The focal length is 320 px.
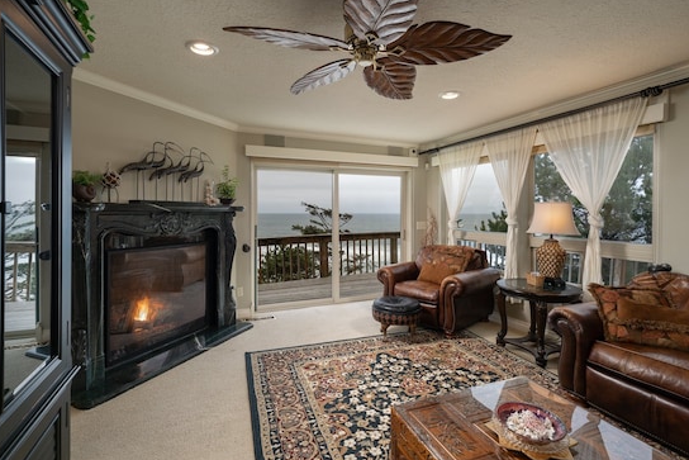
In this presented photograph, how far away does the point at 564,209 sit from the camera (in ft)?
9.21

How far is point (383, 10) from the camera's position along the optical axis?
124 cm

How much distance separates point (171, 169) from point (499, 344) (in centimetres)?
363

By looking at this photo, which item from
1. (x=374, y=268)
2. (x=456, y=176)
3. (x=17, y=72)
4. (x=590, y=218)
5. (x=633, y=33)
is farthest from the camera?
(x=374, y=268)

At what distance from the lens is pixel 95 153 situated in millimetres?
2642

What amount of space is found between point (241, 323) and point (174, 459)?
204 centimetres

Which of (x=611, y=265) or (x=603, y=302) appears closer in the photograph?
(x=603, y=302)

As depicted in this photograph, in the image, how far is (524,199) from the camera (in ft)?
11.9

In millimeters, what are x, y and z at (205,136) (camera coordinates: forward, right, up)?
(3532, -1534, 1046)

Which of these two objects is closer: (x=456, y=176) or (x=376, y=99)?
(x=376, y=99)

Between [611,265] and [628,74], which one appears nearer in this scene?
[628,74]

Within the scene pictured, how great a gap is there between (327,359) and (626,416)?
2.07 m

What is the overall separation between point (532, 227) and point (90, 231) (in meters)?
3.65

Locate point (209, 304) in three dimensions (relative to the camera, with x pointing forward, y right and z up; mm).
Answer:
(3642, -1499, -822)

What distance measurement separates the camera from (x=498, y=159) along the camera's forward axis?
3.77 meters

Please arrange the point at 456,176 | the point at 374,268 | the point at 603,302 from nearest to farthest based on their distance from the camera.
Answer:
1. the point at 603,302
2. the point at 456,176
3. the point at 374,268

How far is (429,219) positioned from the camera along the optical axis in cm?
504

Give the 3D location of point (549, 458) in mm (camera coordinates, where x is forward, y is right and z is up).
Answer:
(1242, 764, -846)

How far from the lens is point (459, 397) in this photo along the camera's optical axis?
1692 millimetres

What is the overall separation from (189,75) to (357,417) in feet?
9.10

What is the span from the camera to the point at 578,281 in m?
3.24

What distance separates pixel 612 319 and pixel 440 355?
1.33 metres

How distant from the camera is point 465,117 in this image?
3.60 meters
